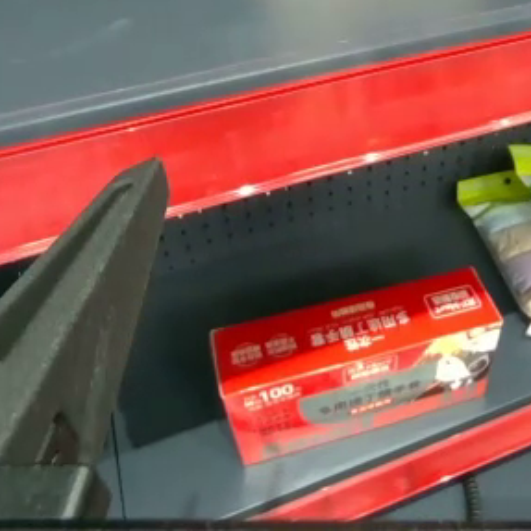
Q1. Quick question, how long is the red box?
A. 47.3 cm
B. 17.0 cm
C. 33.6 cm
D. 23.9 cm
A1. D. 23.9 cm

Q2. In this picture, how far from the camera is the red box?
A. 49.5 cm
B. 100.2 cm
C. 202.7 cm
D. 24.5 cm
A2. A. 49.5 cm

